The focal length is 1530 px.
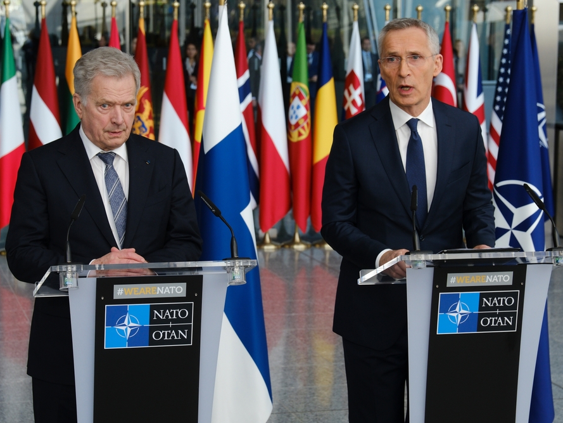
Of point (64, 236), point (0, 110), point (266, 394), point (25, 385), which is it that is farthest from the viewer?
point (0, 110)

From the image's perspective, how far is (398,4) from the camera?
55.5ft

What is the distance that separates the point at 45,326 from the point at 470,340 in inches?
45.6

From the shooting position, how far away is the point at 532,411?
6.39 metres

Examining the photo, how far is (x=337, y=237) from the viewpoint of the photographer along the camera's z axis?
4.34m

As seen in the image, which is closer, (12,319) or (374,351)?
(374,351)

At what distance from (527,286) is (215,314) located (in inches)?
29.4

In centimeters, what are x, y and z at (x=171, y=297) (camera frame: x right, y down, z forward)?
(-25, 19, 344)

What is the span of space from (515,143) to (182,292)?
193 inches

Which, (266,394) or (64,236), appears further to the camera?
(266,394)

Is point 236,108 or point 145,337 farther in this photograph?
point 236,108

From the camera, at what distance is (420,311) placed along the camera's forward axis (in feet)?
11.6

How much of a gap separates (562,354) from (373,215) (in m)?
4.67

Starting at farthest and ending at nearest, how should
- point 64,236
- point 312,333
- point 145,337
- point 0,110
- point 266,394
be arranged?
point 0,110
point 312,333
point 266,394
point 64,236
point 145,337

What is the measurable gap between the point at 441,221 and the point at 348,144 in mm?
349

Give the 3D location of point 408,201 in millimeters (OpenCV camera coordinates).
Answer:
(358, -27, 4328)

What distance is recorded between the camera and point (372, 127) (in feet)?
14.7

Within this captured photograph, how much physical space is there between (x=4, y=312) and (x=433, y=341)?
7358 millimetres

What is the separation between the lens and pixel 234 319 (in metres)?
6.27

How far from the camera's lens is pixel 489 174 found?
1373cm

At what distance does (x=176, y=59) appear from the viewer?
44.8 feet

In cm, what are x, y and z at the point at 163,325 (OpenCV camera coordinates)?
(-27, 26, 345)

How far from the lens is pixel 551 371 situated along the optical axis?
27.1ft
